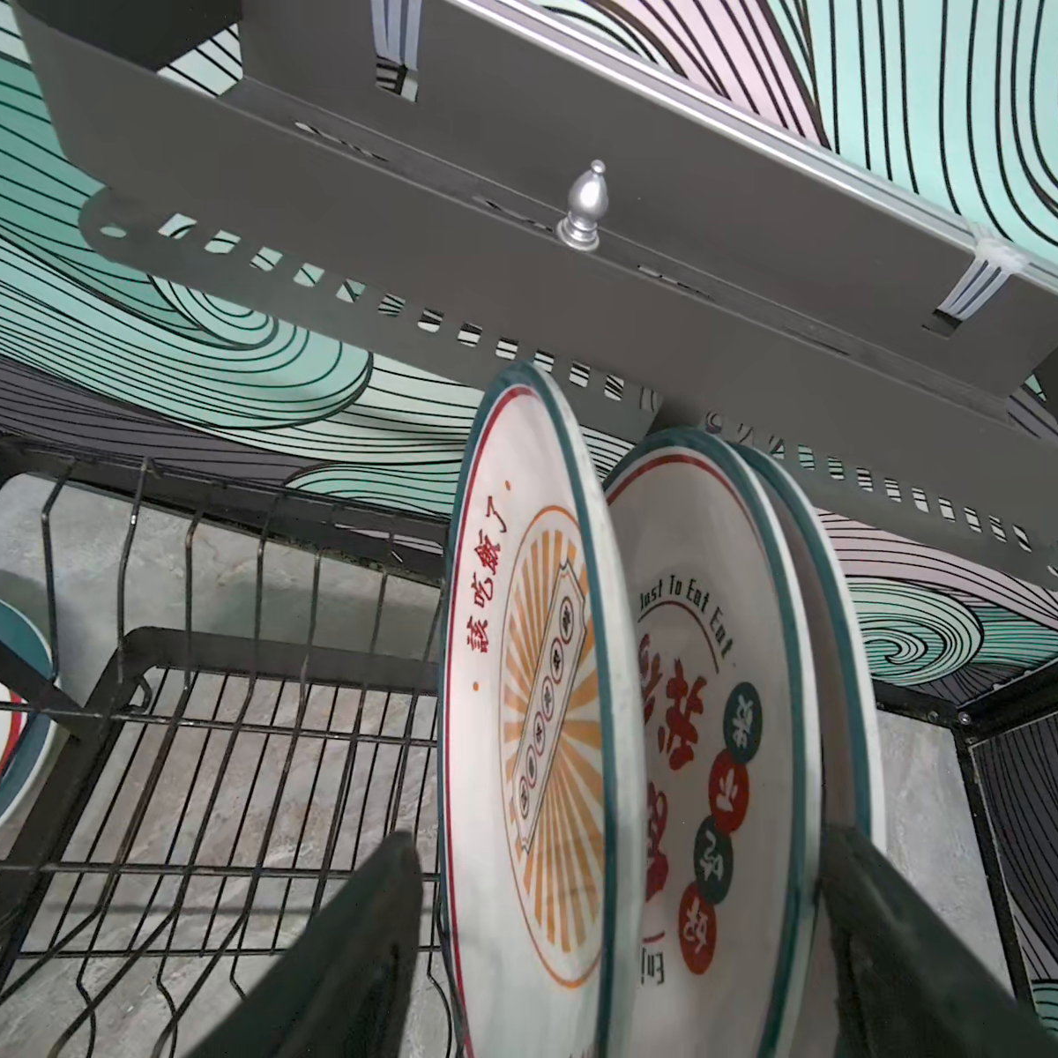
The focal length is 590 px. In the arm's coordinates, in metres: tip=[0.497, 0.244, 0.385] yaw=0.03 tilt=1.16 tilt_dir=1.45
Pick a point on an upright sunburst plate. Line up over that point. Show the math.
Upright sunburst plate: pixel (547, 734)
Going straight down, the gripper lands at: (614, 862)
Gap right in the image ≈ 0.002 m
Gap up in the image ≈ 0.042 m
Image right, in the arm's axes = (cos(yaw), sin(yaw)) = (cos(0.03), sin(0.03)) = (1.000, 0.030)
Image up, in the arm's axes = (-sin(yaw), cos(yaw)) = (-0.030, 1.000)
Move = gap right · image right + gap up · image up = 0.002 · (1.000, 0.030) + 0.042 · (-0.030, 1.000) = (0.001, 0.042) m
Goal = tip + move = (0.497, 0.244) + (0.001, 0.042) = (0.498, 0.286) m
Distance to move = √(0.001² + 0.042²) = 0.042 m
Lined up before the move (within 0.02 m)? 0.042 ≥ 0.02, so no
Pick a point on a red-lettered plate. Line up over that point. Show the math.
Red-lettered plate: pixel (700, 734)
Going straight down, the gripper lands at: (614, 862)
Gap right in the image ≈ 0.035 m
Gap up in the image ≈ 0.036 m
Image right, in the arm's axes = (cos(yaw), sin(yaw)) = (cos(0.03), sin(0.03)) = (1.000, 0.030)
Image up, in the arm's axes = (-sin(yaw), cos(yaw)) = (-0.030, 1.000)
Move = gap right · image right + gap up · image up = 0.035 · (1.000, 0.030) + 0.036 · (-0.030, 1.000) = (0.034, 0.037) m
Goal = tip + move = (0.497, 0.244) + (0.034, 0.037) = (0.531, 0.281) m
Distance to move = √(0.034² + 0.037²) = 0.050 m
Lined up before the move (within 0.02 m)? 0.050 ≥ 0.02, so no
